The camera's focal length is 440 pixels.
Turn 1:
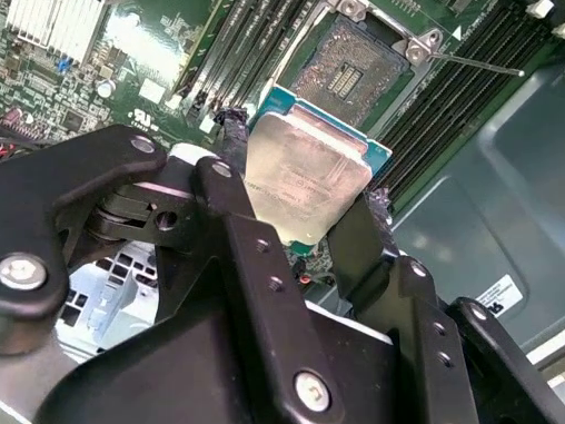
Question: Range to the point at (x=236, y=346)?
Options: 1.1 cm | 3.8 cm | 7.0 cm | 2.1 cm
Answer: 7.0 cm

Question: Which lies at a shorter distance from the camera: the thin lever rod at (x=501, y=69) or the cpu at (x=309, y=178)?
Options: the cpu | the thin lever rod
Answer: the cpu

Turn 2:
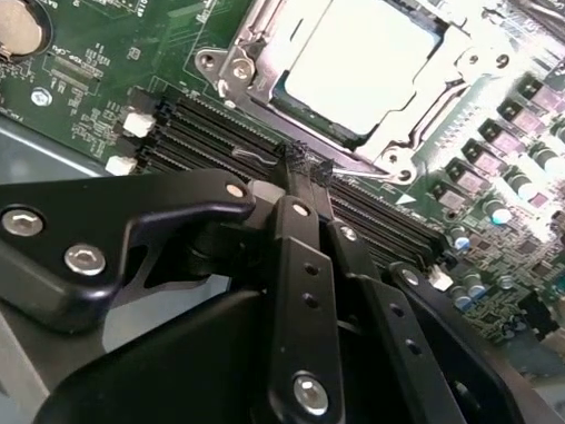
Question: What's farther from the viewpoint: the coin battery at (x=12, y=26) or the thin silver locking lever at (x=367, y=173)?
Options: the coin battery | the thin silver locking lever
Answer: the thin silver locking lever

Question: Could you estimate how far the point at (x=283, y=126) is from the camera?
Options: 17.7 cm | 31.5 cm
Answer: 17.7 cm

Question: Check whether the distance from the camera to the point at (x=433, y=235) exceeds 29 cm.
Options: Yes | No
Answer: No

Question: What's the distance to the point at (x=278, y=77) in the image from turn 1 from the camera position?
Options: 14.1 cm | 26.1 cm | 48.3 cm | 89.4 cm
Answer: 26.1 cm

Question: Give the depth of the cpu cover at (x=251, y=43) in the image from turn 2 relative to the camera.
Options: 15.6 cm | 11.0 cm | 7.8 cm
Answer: 15.6 cm

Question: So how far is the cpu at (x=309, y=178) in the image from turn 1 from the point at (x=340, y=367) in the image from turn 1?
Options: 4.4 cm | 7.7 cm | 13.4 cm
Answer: 7.7 cm

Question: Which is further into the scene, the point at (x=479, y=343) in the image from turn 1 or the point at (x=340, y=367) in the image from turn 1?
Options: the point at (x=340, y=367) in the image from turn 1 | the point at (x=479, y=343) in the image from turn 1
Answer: the point at (x=479, y=343) in the image from turn 1

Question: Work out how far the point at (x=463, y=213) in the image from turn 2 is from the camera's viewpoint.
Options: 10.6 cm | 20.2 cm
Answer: 20.2 cm

